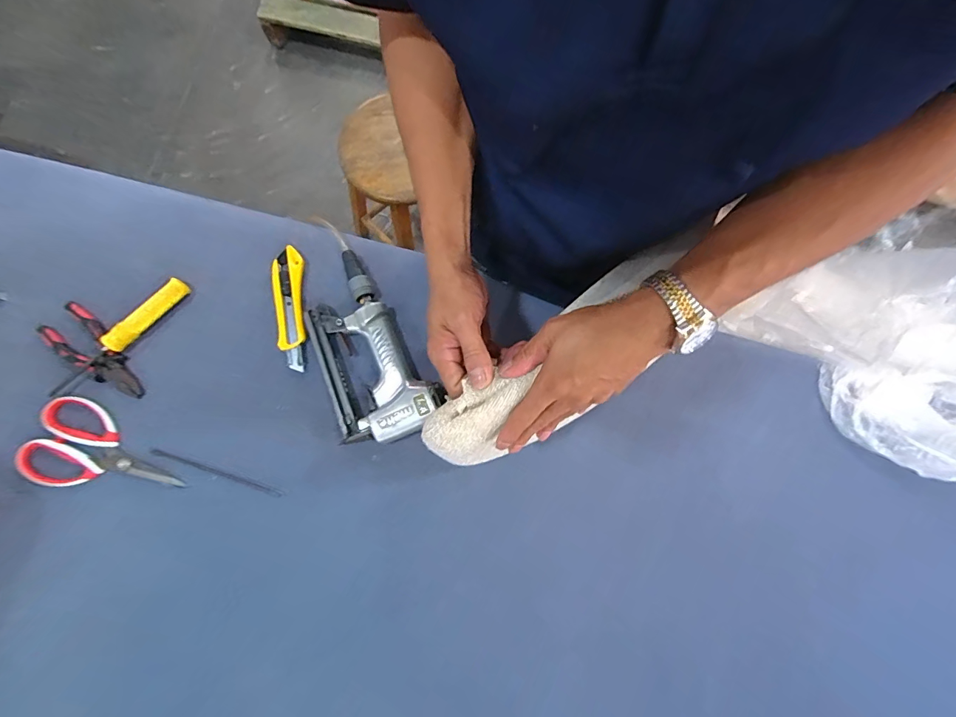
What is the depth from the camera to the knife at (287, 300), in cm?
54.8
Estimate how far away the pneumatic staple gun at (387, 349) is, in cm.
52.9
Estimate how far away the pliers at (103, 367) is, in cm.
52.4
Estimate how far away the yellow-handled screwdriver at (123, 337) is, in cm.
52.6
